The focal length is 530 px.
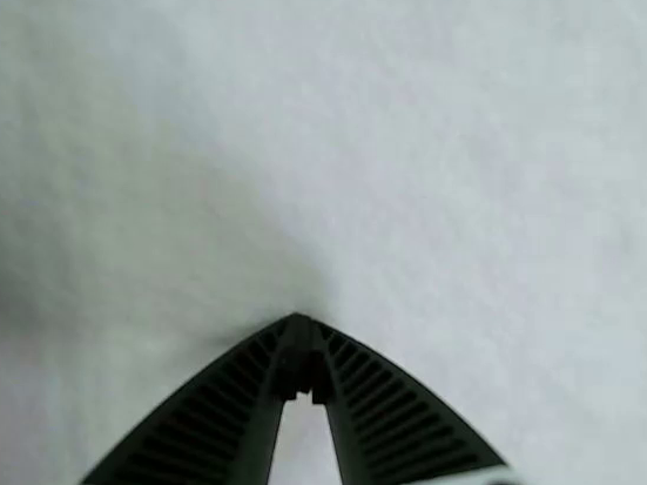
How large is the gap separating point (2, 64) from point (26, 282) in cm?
4.6

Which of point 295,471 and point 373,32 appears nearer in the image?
point 373,32

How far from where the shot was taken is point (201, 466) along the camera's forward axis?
83 millimetres

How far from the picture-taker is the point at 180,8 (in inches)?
4.00

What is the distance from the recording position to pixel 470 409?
0.127m

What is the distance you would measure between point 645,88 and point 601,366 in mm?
62

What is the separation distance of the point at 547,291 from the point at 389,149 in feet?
0.158

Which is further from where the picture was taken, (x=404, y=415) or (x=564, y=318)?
(x=564, y=318)

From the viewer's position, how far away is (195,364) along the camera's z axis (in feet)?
0.409

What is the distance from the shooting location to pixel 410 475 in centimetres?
8.0

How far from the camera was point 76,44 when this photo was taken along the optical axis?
4.10 inches

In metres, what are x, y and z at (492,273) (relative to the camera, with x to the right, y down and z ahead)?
(0.037, 0.007, 0.116)

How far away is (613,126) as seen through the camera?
106 millimetres

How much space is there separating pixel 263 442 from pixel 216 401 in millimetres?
11

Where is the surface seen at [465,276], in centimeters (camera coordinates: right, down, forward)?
(3.2, 0.8, 11.7)

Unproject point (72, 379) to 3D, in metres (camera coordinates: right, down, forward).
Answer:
(-0.059, 0.032, 0.127)

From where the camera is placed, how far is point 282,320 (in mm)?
117

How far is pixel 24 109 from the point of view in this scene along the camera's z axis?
0.108 metres

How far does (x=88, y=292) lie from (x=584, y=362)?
11.4 cm

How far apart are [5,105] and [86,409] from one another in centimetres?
7.1
